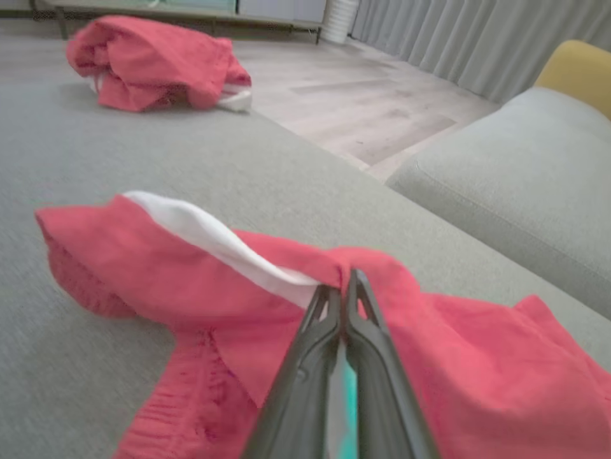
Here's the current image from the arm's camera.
Could you tell me how far apart point (21, 228) and point (348, 23) really are? Reply in plain English. Answer: A string stretched from point (21, 228) to point (348, 23) would measure 356.6 cm.
From the camera, how far is point (313, 61)? Reply in plain English. Answer: Point (313, 61) is at a depth of 241.1 cm.
depth from camera for point (212, 242)
Reply in plain English. Answer: Relative to the camera, point (212, 242) sits at a depth of 11.7 cm.
distance from camera to point (372, 48)? Reply in plain English. Answer: In this image, the depth of point (372, 48) is roughly 357.7 cm.
How much further from the lens than point (21, 228) is point (79, 157)? Reply in plain English. Answer: Relative to the camera, point (79, 157) is deeper than point (21, 228) by 6.8 cm.
Depth estimate for point (184, 52), please. Reply in plain English. Answer: Seen from the camera, point (184, 52) lies at a depth of 38.5 cm.
